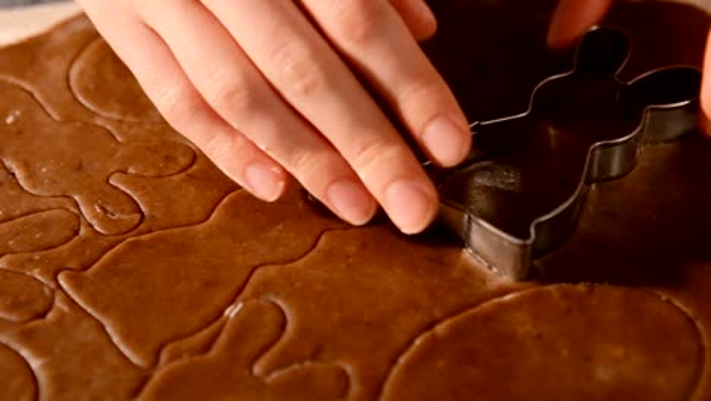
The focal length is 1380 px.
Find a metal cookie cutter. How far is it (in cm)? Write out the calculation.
Location: (562, 152)
Endpoints: (462, 237), (690, 67)
Size in the image = √((690 − 462)² + (237 − 67)²) = 284 px
Actual size ≈ 6.8 cm
Distance from the camera = focal length × actual size / size in the image = 1380 × 6.8 / 284 = 33.0 cm
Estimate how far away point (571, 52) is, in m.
0.361
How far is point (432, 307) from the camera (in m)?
0.299
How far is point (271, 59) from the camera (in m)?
0.305
